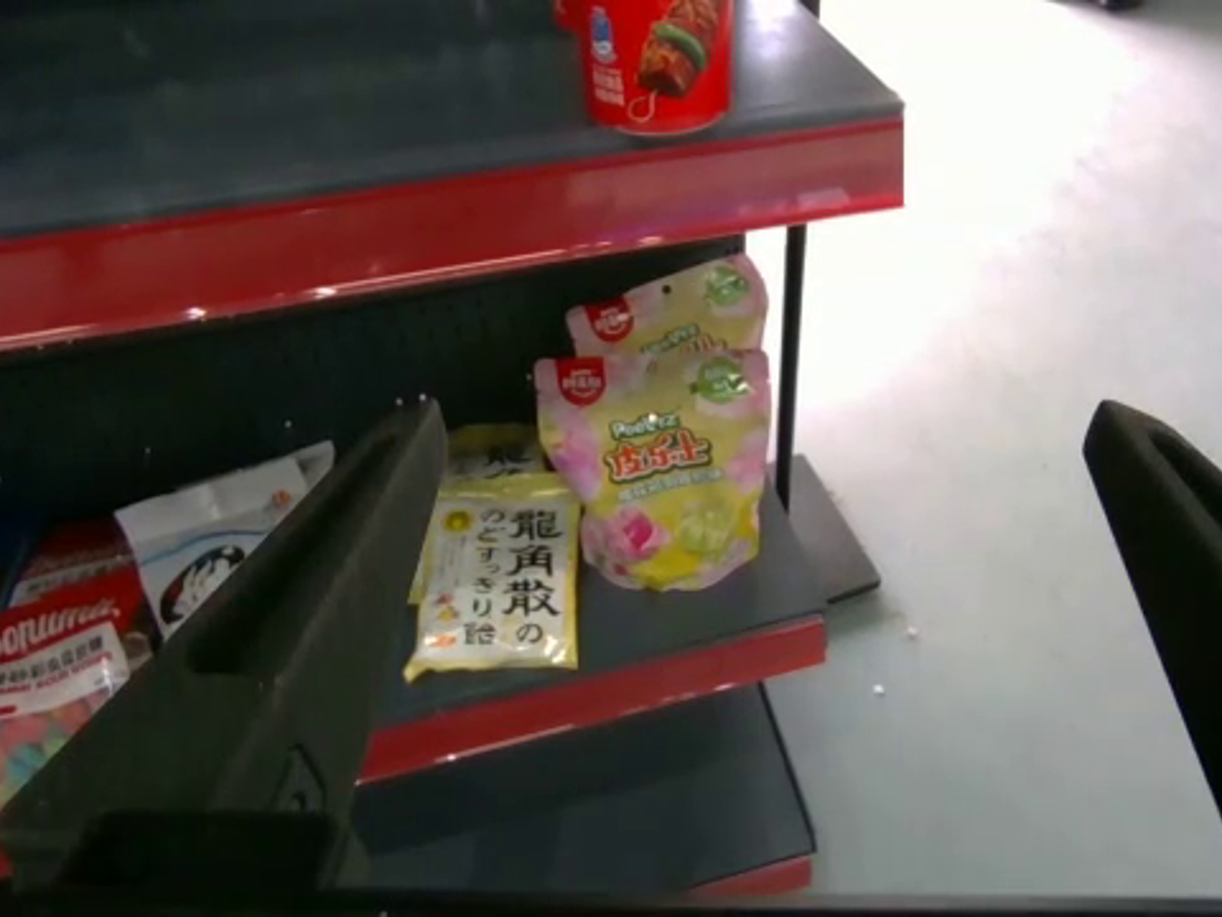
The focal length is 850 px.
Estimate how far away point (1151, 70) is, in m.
2.781
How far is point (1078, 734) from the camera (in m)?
1.260
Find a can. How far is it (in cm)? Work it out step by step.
Location: (658, 42)
Endpoints: (584, 67), (729, 67)
Span in the image = 729 - 584 = 145 px
Actual span ≈ 6.0 cm
Distance from the camera = focal length · actual span / span in the image = 850 · 6.0 / 145 = 35.2 cm
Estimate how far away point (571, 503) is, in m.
0.770
